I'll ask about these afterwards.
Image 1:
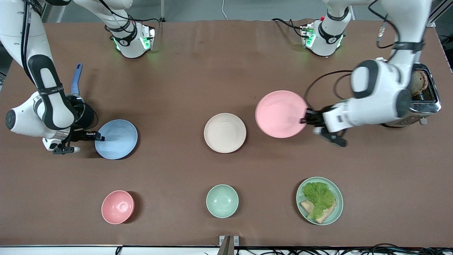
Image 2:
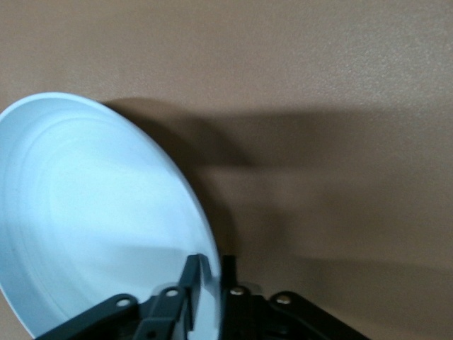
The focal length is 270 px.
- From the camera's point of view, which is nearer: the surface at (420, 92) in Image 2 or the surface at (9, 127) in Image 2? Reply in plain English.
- The surface at (420, 92) in Image 2 is nearer.
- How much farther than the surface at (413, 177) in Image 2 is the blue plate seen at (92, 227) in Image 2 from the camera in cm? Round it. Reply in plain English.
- Approximately 6 centimeters.
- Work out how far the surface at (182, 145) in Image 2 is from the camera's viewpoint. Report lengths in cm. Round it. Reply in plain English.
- It's roughly 16 centimeters from the lens.
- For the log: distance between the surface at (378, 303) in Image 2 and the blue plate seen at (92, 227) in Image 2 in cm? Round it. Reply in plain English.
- 18 centimeters or so.
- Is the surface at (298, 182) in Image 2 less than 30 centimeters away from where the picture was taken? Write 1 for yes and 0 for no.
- 1
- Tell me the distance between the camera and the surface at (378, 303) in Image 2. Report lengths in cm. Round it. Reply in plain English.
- The surface at (378, 303) in Image 2 sits about 14 centimeters away.
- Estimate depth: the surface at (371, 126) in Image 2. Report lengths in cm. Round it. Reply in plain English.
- Roughly 12 centimeters from the viewpoint.
